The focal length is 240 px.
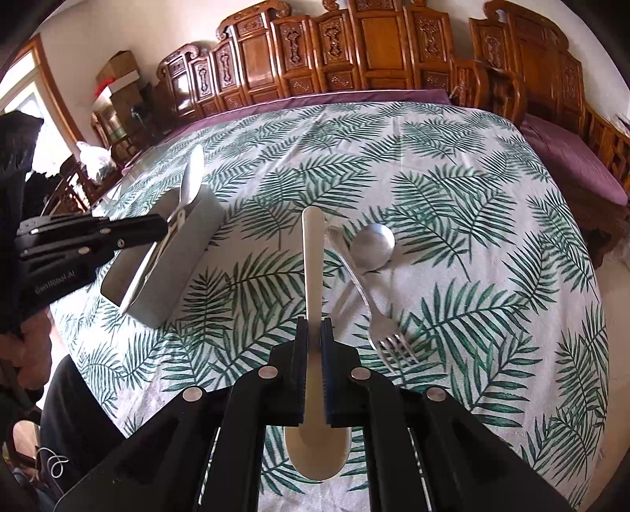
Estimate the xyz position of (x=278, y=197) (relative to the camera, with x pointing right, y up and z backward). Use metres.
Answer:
(-0.051, 0.099, -0.337)

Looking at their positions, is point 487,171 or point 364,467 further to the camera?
point 487,171

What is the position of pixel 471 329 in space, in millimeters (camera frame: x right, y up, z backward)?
(137, -55, -174)

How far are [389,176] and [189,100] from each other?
1791 millimetres

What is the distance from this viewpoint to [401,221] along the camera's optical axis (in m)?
0.26

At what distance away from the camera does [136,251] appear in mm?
302

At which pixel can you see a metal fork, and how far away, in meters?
(374, 311), 0.204 meters

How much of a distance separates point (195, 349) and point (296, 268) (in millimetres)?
139

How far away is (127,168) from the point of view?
48.10 inches

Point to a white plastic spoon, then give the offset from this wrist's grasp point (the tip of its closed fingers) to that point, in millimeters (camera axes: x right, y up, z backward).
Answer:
(313, 260), offset (-1, 39, -6)

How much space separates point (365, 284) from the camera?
0.23 m

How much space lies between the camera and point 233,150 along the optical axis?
0.50 meters

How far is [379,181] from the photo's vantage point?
310 mm

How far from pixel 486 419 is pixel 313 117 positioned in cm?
63.1

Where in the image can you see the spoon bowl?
(192, 181)

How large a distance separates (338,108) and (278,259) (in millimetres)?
484

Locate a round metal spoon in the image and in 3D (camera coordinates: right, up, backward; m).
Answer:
(372, 246), at (0.058, 0.019, -0.232)

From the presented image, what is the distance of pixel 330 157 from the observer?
1.221 feet

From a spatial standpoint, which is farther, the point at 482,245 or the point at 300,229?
the point at 300,229

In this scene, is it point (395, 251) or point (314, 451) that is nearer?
point (314, 451)

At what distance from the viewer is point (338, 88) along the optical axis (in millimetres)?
1005
